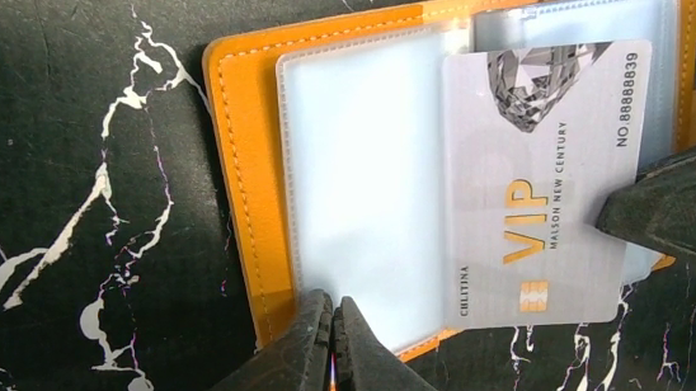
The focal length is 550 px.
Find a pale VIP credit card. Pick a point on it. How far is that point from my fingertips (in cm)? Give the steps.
Where the fingertips would meet: at (330, 307), depth ≈ 14.9 cm
Pale VIP credit card: at (541, 103), depth ≈ 14.5 cm
Forward = object depth - fingertip depth = 14.5 - 14.9 = -0.4 cm
Right of the fingertips ≈ 5.6 cm
Down from the fingertips ≈ -5.4 cm
Total distance = sqrt(forward^2 + right^2 + down^2) = sqrt((-0.4)^2 + 5.6^2 + (-5.4)^2) = 7.8 cm
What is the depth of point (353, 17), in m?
0.13
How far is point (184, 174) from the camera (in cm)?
12.6
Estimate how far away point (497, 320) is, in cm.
17.2
